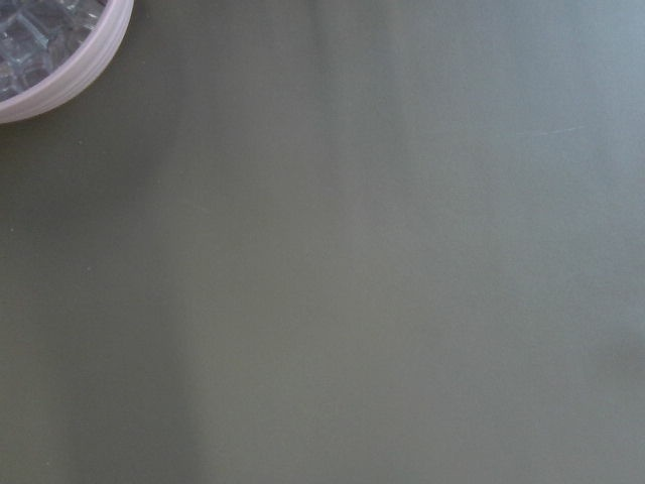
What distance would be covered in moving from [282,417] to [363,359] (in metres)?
0.071

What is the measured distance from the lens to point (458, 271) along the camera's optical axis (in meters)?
0.344

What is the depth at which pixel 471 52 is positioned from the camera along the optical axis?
1.128ft

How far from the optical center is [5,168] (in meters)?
0.312

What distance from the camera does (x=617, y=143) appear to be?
1.168 ft

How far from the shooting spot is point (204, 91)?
0.325 m

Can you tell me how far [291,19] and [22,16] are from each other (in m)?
0.171

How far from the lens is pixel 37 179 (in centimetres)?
31.5

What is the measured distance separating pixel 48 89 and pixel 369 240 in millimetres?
217

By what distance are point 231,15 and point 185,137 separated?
0.300 feet

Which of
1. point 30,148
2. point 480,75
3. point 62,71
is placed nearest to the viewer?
point 62,71

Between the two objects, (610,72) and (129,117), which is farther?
(610,72)

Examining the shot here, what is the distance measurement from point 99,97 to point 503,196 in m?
0.296

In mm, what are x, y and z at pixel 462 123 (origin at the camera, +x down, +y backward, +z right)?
(-86, -344, 102)

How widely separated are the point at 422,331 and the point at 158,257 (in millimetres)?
196

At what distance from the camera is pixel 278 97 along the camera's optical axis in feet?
1.083

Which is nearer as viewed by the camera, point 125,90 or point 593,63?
point 125,90

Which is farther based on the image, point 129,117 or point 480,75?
point 480,75

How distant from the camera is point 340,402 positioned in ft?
1.103

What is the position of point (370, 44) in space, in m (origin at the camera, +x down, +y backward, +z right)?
(-0.141, -0.336, 0.034)

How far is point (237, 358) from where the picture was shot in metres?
0.329

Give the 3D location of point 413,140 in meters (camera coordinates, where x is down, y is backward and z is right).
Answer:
(-0.073, -0.340, 0.066)

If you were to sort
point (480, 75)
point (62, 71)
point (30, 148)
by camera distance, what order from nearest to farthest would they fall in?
1. point (62, 71)
2. point (30, 148)
3. point (480, 75)
